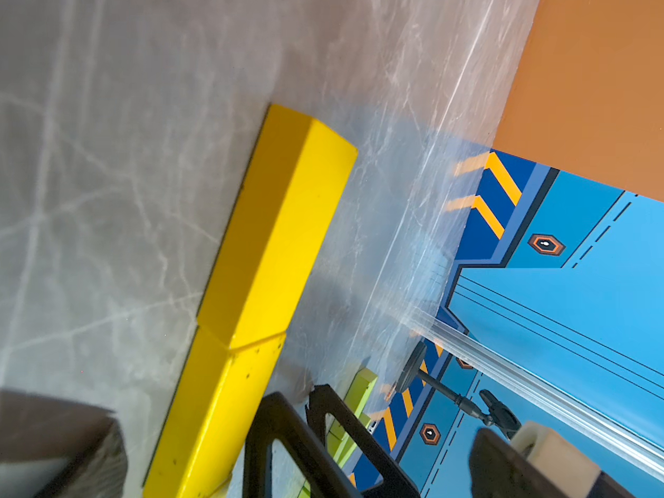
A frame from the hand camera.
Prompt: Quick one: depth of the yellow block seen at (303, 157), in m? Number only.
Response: 0.085

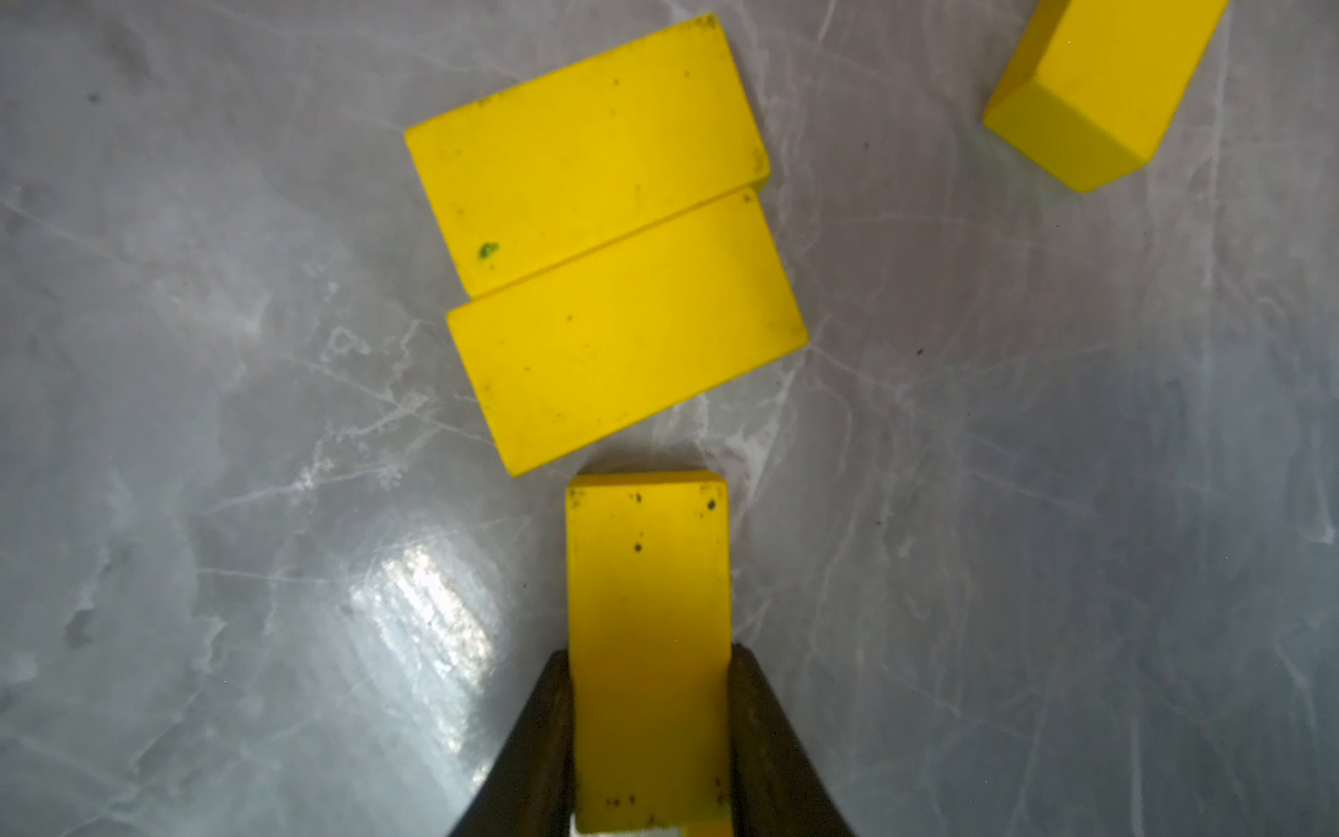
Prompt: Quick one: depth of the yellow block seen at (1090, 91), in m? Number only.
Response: 0.096

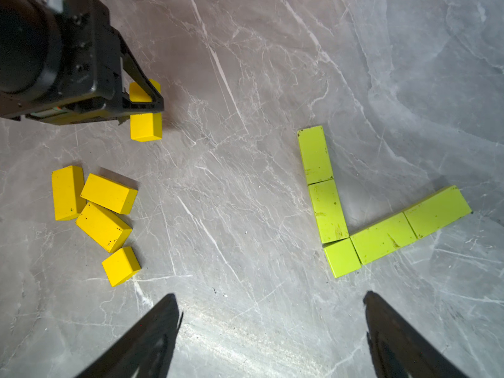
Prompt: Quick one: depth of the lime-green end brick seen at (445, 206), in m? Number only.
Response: 0.220

